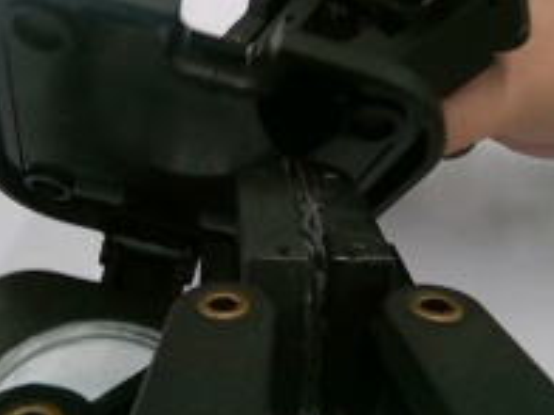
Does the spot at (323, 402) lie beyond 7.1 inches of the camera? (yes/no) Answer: no
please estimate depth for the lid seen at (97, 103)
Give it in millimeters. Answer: Somewhere near 94 millimeters.
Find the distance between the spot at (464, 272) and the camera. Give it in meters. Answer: It's 0.289 meters away.
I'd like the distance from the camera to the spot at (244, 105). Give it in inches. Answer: About 3.7 inches from the camera.
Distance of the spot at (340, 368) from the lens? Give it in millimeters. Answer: It's 86 millimeters away.
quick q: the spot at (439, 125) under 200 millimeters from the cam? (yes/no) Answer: yes
